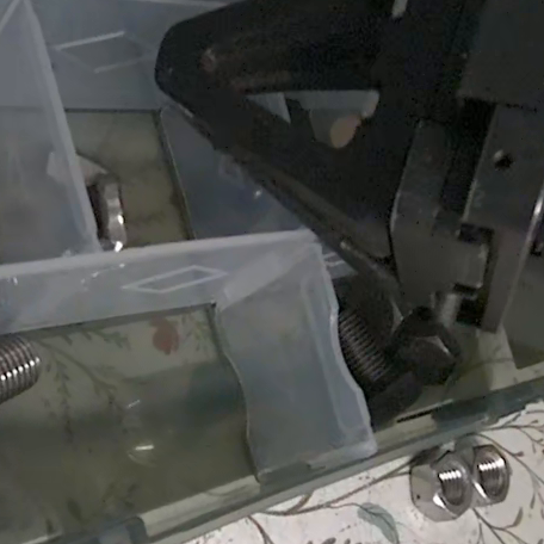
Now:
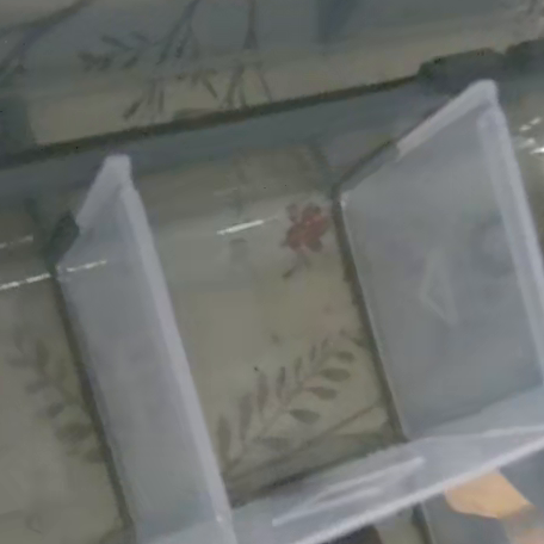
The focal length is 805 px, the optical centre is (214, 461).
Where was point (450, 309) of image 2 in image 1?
out of view
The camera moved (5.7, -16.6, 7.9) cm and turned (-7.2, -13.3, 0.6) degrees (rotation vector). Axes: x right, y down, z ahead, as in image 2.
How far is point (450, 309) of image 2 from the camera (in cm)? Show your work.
Match in image 1: out of view, so can't triangulate
Depth ≈ 17.4 cm
